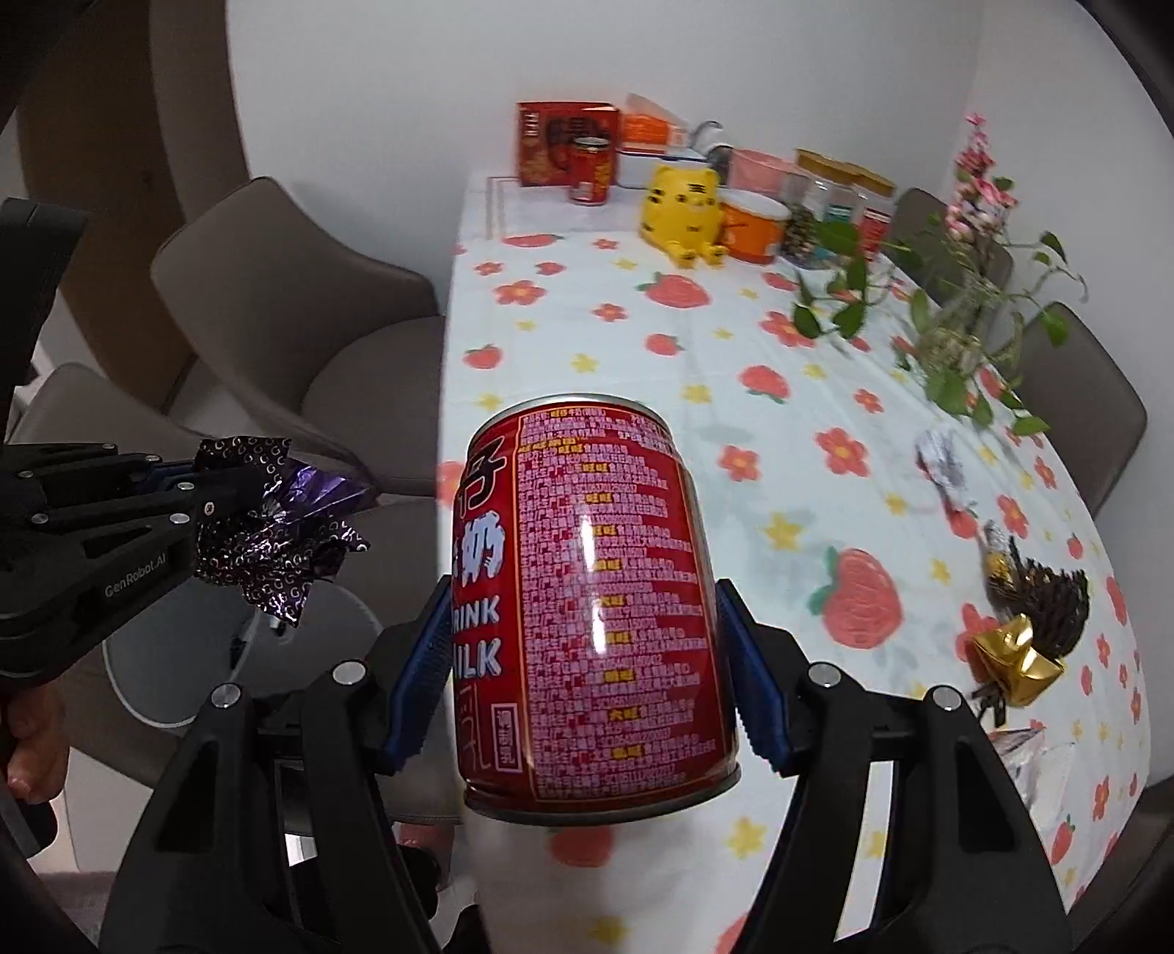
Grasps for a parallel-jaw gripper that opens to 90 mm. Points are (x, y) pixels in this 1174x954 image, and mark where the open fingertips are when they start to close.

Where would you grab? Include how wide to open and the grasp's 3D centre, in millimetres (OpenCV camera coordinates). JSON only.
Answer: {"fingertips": [[784, 304], [825, 342]], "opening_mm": 75, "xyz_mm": [256, -175, 465]}

